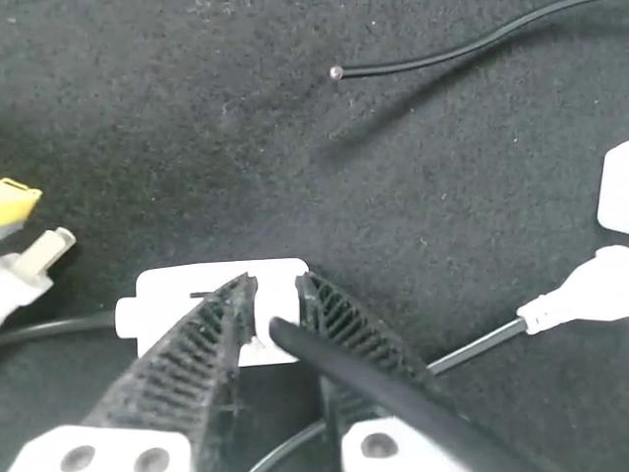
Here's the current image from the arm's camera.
Measure how far point (615, 297) and point (137, 16) are from each other. Use centimetres. Reply in plain English.
Straight-line distance, point (615, 297) to point (137, 16): 17.9 cm.

What's the distance to the white outlet socket block at (164, 295) from the camera position, in centimetres? Reply in plain English.
In this image, the depth of the white outlet socket block at (164, 295) is roughly 13.4 cm.

Could you estimate how far point (567, 304) is from the camera, in centimetres? Reply in plain English.
The distance between the lens and point (567, 304) is 14.7 cm.

Estimate the true distance between the white outlet socket block at (164, 295) and point (49, 363). Use centimetres. Reply in plain English.
As the crow flies, the white outlet socket block at (164, 295) to point (49, 363) is 4.2 cm.

please estimate depth for point (49, 363)
Use centimetres. Reply in plain English.
The distance between the lens and point (49, 363) is 13.7 cm.

